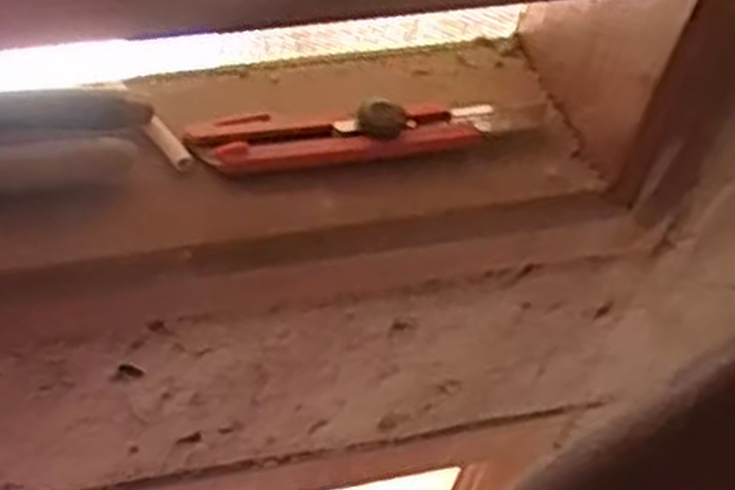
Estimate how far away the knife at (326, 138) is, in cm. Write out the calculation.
Edge pixels: (195, 155), (510, 120)
True size parallel to the image plane ≈ 14.9 cm
Apparent size = √((510 − 195)² + (155 − 120)²) = 317 px
Focal length ≈ 1090 px
Distance from the camera = focal length × true size ÷ apparent size = 1090 × 14.9 ÷ 317 = 51.2 cm
